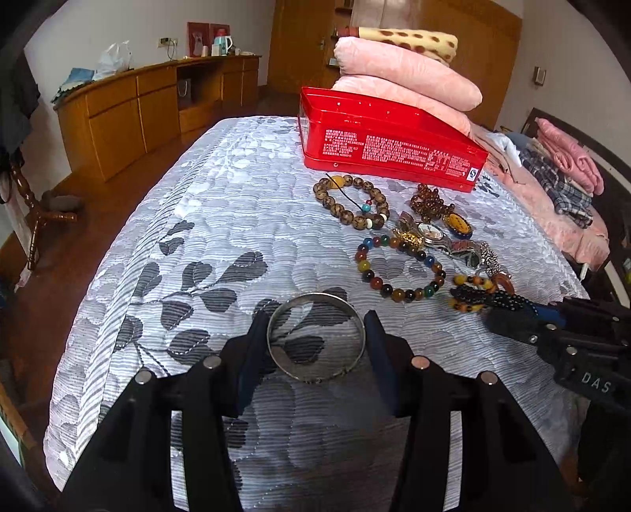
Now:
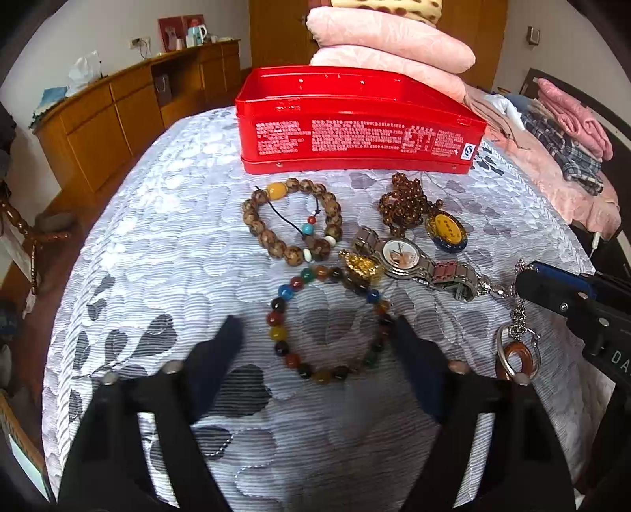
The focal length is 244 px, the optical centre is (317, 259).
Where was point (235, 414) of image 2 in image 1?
[327, 323]
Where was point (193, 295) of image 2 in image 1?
[281, 240]
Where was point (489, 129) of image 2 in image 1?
[489, 164]
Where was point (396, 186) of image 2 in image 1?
[421, 192]
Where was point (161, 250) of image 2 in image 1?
[242, 207]
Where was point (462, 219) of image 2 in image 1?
[467, 220]
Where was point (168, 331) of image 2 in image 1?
[258, 264]
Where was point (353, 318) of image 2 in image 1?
[403, 266]
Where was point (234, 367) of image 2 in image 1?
[324, 288]
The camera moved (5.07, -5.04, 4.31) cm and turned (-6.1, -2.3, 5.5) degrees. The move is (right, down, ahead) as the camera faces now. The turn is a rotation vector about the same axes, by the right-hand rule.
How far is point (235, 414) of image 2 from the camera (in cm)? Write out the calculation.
Same point in image 1: (327, 323)
Lens distortion: too large to triangulate
Depth ≈ 8.9 cm
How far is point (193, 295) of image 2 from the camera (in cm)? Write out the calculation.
Same point in image 1: (281, 240)
Lens distortion: too large to triangulate
Depth ≈ 12.6 cm
